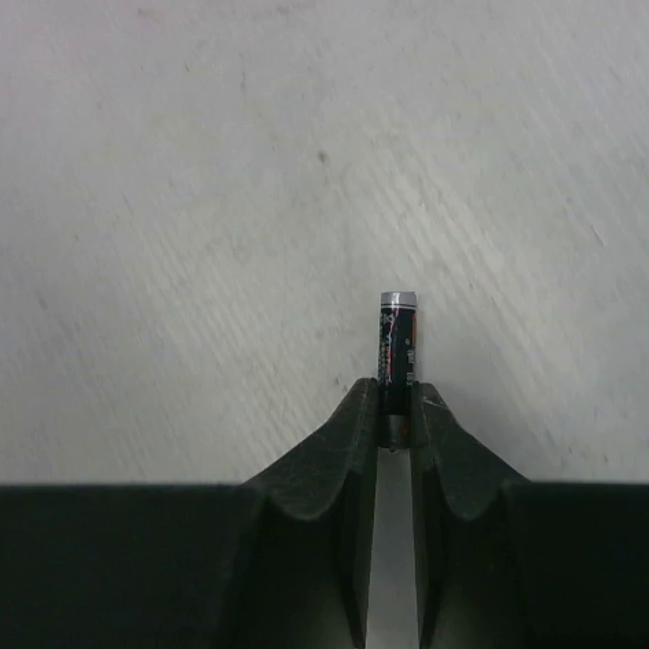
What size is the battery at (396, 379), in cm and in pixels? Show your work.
True size ≈ 4.2 cm
Endpoints: (395, 448), (398, 292)
Apparent size = √((398 - 395)² + (448 - 292)²) = 156 px
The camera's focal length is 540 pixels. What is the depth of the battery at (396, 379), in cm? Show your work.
Depth = focal length × true size / apparent size = 540 × 4.2 / 156 = 14.5 cm
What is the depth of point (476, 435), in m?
0.150
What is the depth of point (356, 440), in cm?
10.0
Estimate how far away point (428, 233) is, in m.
0.154
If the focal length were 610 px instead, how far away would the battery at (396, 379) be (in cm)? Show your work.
Depth = focal length × true size / apparent size = 610 × 4.2 / 156 = 16.4 cm
